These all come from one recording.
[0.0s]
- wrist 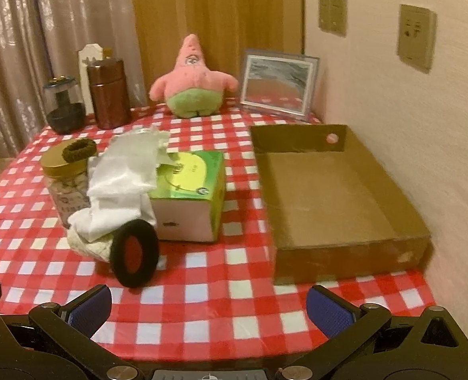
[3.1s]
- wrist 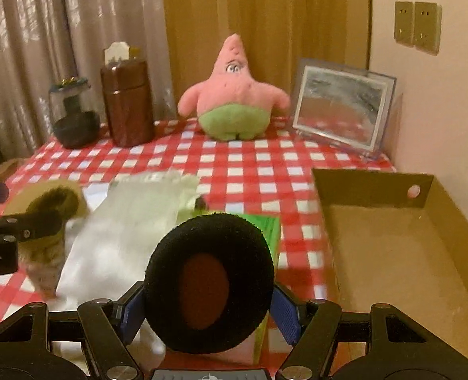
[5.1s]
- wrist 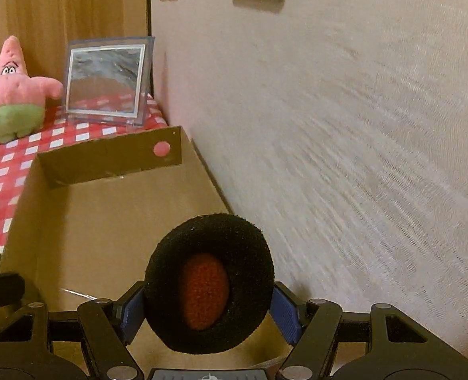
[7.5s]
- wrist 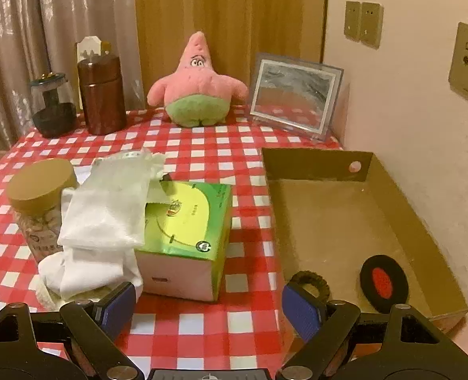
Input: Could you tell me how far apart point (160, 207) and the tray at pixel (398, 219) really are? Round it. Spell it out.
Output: Thirty-five centimetres.
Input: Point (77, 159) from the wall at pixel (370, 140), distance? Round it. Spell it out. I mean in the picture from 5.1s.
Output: Thirty-eight centimetres.
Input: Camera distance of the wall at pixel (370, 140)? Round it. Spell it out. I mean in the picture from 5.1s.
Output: Twelve centimetres.
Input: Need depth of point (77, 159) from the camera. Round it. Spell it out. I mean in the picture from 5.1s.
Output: Thirty-seven centimetres.
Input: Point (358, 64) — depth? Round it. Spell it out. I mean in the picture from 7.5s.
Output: Fifty-six centimetres.
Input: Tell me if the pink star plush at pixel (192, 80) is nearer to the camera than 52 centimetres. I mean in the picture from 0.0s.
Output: No.
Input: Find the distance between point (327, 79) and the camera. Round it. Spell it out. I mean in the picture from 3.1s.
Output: Fifty-eight centimetres.
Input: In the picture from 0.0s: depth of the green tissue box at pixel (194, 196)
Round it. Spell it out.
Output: Thirty-seven centimetres.
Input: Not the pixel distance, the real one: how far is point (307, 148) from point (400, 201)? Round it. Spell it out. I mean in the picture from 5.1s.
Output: Seven centimetres.
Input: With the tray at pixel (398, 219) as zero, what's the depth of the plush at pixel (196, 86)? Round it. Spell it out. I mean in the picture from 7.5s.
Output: Twenty-four centimetres.
